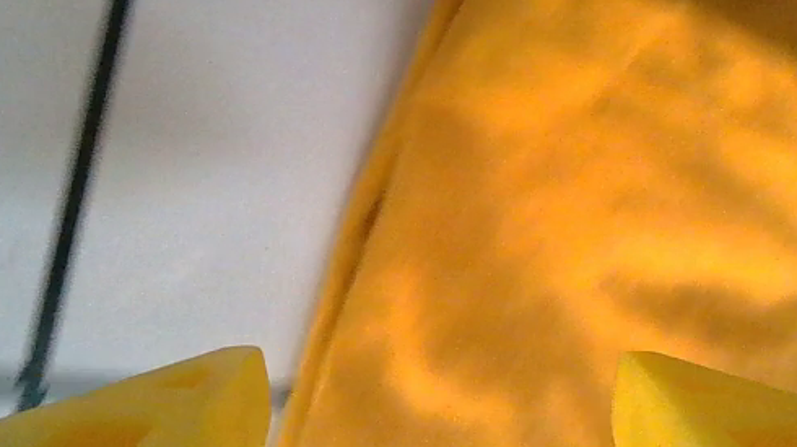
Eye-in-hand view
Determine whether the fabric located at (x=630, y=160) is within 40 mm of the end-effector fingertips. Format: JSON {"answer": false}
